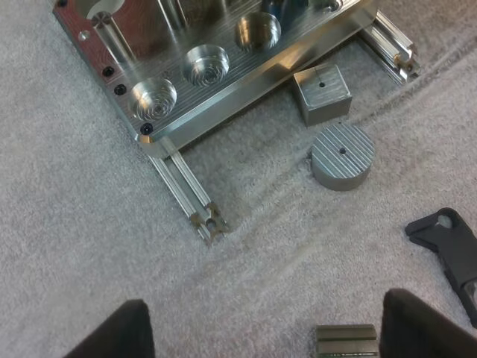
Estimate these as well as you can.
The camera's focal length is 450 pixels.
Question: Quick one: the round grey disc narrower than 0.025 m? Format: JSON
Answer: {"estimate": false}

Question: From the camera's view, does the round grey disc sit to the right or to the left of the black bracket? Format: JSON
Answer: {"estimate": "left"}

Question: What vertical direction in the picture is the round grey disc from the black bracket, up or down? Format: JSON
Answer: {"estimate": "up"}

